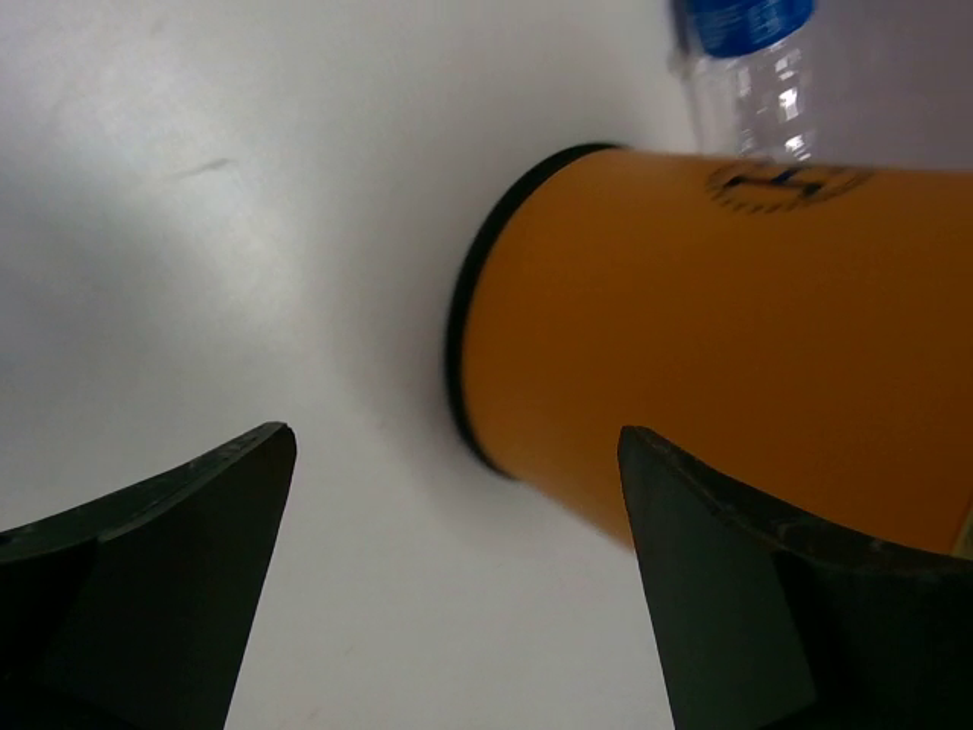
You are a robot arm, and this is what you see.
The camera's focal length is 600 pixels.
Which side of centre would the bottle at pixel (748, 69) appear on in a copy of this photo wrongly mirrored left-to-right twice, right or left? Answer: right
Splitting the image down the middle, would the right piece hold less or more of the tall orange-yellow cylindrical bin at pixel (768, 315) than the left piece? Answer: more
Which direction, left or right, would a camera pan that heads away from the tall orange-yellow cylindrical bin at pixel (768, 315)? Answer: left
